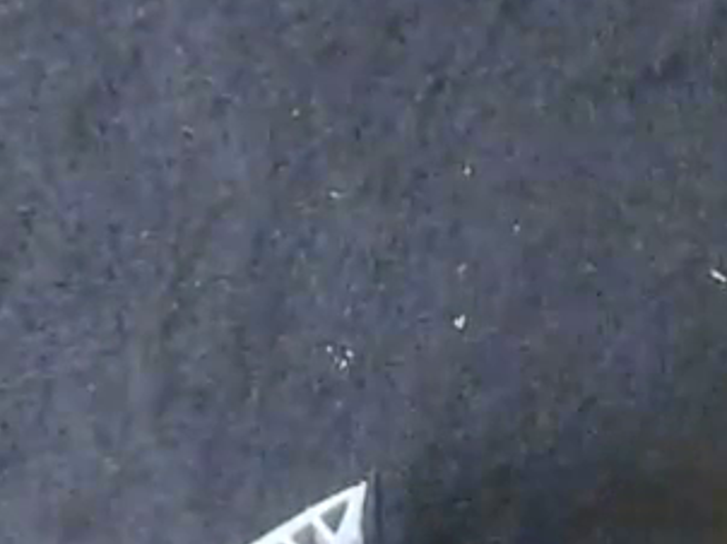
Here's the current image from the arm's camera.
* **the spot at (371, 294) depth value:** 5.5 in.
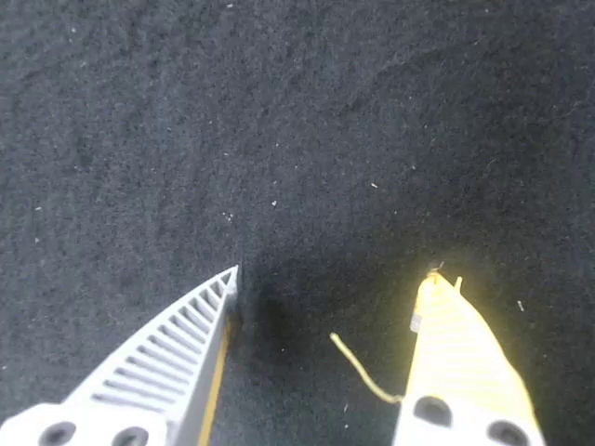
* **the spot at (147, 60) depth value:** 5.7 in.
